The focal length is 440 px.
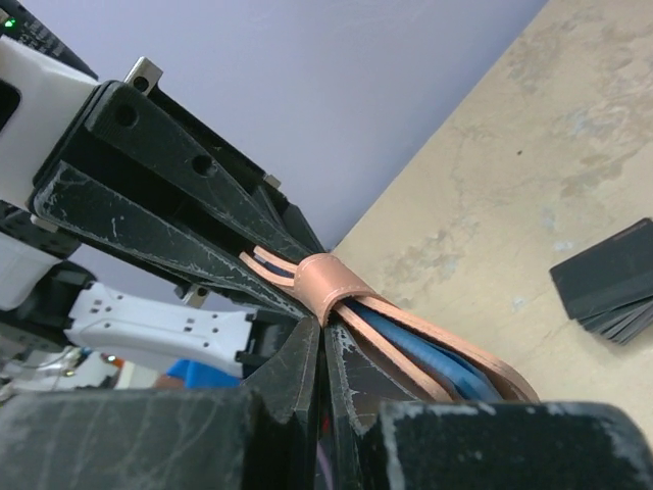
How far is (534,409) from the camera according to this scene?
1.29 inches

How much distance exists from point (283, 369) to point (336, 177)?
2.182ft

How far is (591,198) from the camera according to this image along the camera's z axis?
421 millimetres

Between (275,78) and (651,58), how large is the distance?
1.483 ft

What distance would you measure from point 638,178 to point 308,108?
442 millimetres

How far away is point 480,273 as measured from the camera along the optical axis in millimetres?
486

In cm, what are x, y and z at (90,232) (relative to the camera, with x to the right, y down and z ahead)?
(-8.8, -0.5, 16.5)

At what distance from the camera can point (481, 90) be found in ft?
2.12

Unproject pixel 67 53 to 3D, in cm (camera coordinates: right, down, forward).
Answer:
(-12.9, -9.5, 22.0)

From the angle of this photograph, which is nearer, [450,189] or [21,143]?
[21,143]

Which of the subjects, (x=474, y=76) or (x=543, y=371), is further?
(x=474, y=76)

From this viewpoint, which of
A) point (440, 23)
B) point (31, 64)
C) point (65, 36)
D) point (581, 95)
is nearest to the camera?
point (31, 64)

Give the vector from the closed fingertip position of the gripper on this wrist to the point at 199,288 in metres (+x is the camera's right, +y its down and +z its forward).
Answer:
(-0.064, -0.006, 0.079)

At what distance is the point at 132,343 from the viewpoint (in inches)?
19.10

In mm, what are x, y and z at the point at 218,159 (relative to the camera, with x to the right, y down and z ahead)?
(-48, -38, 198)

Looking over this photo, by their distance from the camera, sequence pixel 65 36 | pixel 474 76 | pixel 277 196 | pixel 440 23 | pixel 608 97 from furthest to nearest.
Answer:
pixel 474 76
pixel 440 23
pixel 65 36
pixel 608 97
pixel 277 196

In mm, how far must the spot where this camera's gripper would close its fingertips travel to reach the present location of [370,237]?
550

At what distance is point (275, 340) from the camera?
1.583 ft

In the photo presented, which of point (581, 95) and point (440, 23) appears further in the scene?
point (440, 23)

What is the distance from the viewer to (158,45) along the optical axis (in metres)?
0.59

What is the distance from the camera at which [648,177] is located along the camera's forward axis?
15.22 inches

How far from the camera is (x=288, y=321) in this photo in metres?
0.50

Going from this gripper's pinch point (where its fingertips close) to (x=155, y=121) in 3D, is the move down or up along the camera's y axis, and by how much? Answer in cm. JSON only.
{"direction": "up", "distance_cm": 7.4}

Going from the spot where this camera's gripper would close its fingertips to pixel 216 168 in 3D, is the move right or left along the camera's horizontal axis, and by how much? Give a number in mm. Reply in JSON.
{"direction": "left", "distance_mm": 42}

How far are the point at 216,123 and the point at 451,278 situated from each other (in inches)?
15.90

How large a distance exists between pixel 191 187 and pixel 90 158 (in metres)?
0.04
